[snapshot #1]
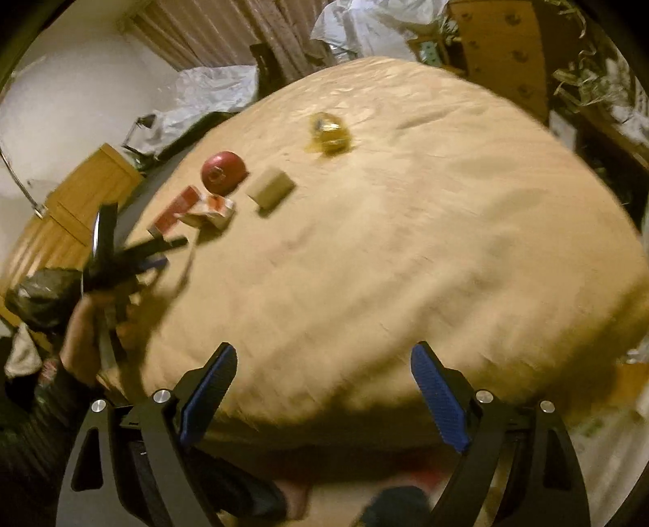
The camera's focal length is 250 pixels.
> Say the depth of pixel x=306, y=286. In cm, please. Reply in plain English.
Pixel x=306, y=286 sits about 18.7 cm away.
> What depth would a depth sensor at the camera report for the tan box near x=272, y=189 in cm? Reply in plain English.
I'd say 27.9 cm.
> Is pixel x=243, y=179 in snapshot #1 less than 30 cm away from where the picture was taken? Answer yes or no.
no
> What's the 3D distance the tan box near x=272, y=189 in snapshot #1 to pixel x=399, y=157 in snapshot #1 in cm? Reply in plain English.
Roughly 14.6 cm in a straight line.
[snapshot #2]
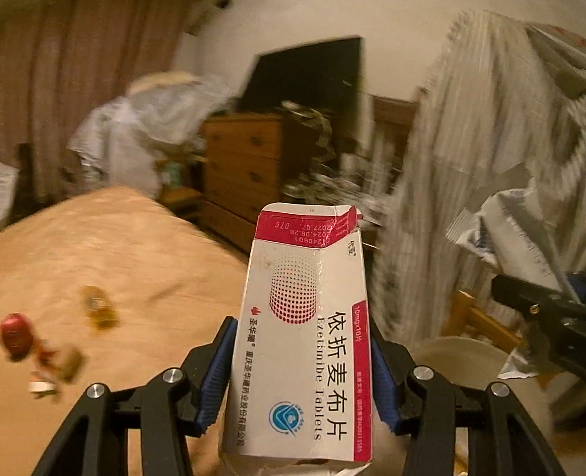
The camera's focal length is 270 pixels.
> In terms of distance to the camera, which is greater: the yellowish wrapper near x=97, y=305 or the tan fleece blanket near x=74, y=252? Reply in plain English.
That's the tan fleece blanket.
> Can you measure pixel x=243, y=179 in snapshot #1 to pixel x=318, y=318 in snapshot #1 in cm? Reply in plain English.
roughly 31.2 cm
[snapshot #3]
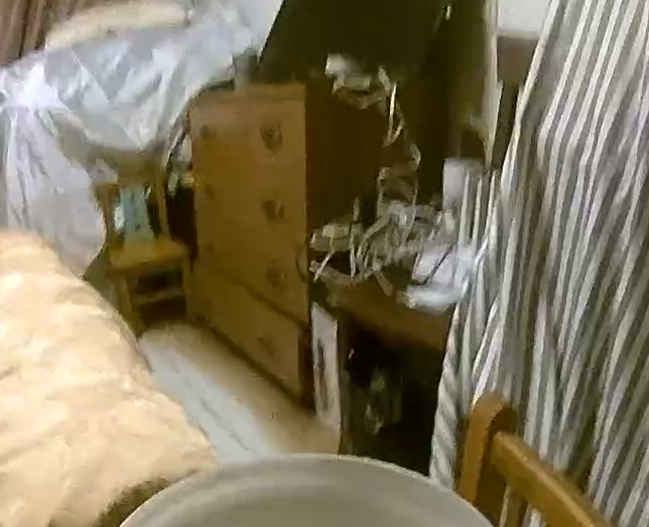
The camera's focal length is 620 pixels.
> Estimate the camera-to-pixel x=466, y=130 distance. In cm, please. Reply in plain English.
Approximately 148.0 cm.
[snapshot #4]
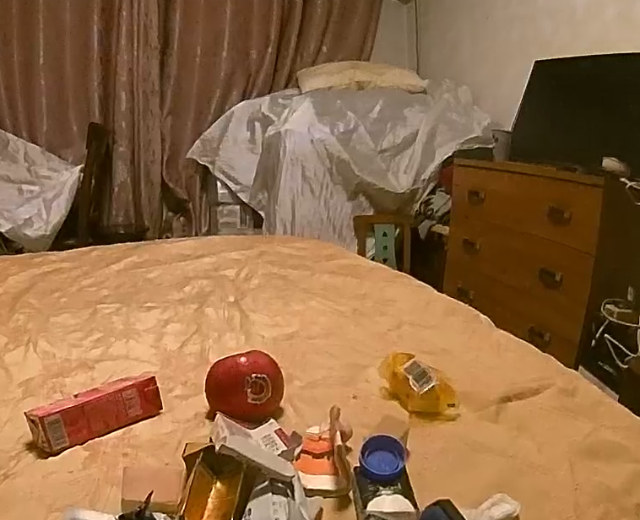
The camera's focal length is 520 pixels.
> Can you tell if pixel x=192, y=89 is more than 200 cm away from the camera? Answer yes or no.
yes
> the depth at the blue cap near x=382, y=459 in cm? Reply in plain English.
Looks like 39.6 cm.
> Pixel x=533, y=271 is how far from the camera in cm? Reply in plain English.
Somewhere near 154.6 cm.
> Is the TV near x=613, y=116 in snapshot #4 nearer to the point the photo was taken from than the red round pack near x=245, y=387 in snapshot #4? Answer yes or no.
no
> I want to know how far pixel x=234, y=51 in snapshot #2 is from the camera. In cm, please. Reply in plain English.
Approximately 184.9 cm.
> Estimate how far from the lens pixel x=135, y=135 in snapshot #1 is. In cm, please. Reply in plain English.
Looks like 142.9 cm.
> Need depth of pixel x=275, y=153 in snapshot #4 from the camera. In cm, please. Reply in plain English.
221.3 cm.
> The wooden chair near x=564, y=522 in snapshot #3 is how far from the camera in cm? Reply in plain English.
Approximately 38.1 cm.
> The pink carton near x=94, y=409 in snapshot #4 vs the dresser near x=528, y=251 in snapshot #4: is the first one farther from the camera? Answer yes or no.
no
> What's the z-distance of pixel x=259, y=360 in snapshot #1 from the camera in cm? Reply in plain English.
The camera is 16.8 cm from pixel x=259, y=360 in snapshot #1.
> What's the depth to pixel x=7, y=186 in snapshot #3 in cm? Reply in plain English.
Around 203.7 cm.
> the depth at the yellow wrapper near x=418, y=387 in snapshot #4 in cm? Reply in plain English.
Its depth is about 52.2 cm.
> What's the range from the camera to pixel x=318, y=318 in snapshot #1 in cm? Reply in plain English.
It's 16.7 cm away.
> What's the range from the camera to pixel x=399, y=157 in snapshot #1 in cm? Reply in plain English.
It's about 23.3 cm away.
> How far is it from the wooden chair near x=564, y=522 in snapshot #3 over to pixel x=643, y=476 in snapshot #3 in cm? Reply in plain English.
I'd say 31.8 cm.
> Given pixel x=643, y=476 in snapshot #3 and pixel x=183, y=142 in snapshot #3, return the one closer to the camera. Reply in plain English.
The nearer one is pixel x=643, y=476 in snapshot #3.
